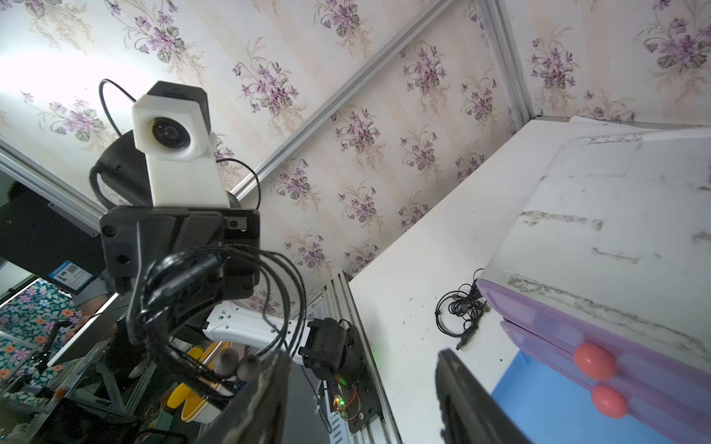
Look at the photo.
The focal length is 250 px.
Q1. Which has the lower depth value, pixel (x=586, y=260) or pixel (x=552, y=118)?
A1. Pixel (x=586, y=260).

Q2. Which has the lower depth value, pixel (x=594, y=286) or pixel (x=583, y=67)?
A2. Pixel (x=594, y=286).

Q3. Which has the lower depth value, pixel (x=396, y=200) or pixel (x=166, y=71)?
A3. Pixel (x=166, y=71).

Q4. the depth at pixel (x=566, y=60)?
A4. 0.579 metres.

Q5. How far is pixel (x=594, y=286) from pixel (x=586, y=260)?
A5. 0.023 metres.

